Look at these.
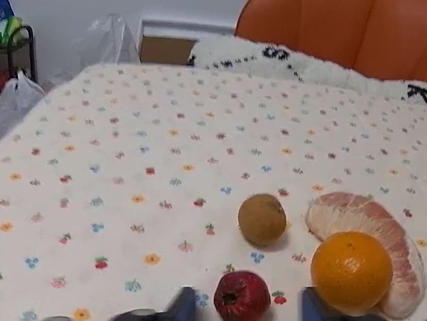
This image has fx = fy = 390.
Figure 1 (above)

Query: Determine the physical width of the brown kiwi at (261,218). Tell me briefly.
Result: Best guess: 2.6 cm.
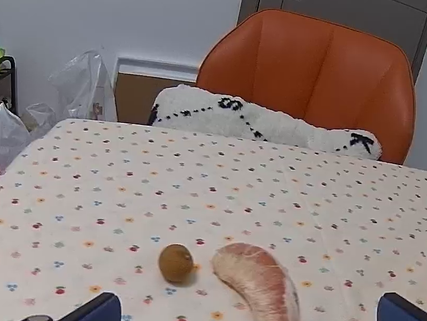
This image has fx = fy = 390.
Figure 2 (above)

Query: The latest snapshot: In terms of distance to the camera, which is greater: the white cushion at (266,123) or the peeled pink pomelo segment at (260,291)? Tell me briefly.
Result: My answer is the white cushion.
